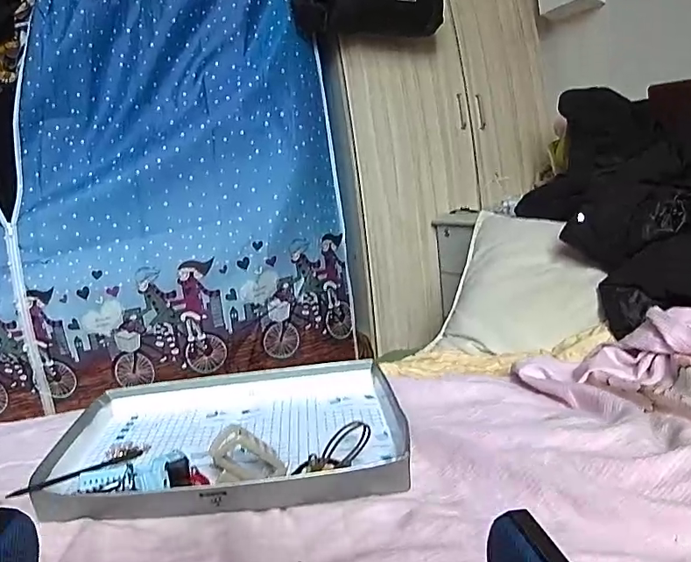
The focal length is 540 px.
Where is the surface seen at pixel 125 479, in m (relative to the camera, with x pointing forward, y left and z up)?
(0.451, 0.205, -0.184)

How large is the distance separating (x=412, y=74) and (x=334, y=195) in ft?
1.37

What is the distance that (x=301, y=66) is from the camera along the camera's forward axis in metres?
1.26

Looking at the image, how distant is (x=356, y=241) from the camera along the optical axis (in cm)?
140.7

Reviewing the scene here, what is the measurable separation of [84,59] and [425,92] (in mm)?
874

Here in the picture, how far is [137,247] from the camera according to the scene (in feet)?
3.72

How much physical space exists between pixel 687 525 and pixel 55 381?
1.23m

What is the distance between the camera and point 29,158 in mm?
1077

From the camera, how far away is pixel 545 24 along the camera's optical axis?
4.990 feet

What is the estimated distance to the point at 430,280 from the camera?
58.04 inches

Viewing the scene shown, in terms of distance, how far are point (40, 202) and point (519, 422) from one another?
1086mm

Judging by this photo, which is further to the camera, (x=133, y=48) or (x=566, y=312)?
(x=133, y=48)

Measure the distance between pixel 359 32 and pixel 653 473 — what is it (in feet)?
3.97

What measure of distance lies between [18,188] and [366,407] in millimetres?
976

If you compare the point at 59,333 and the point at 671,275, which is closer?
the point at 671,275

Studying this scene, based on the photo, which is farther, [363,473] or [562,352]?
[562,352]

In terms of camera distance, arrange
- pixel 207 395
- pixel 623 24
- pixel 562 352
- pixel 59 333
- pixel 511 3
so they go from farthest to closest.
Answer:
pixel 511 3, pixel 623 24, pixel 59 333, pixel 562 352, pixel 207 395

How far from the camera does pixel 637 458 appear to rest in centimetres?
36.0

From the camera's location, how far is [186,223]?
1.17 meters

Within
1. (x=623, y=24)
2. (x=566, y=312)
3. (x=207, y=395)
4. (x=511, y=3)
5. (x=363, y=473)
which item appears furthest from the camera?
(x=511, y=3)

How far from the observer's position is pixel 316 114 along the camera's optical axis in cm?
130.1

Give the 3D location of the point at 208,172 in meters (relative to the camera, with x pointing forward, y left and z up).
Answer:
(1.176, 0.301, 0.251)

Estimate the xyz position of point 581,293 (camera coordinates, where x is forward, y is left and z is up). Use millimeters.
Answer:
(832, -392, -9)
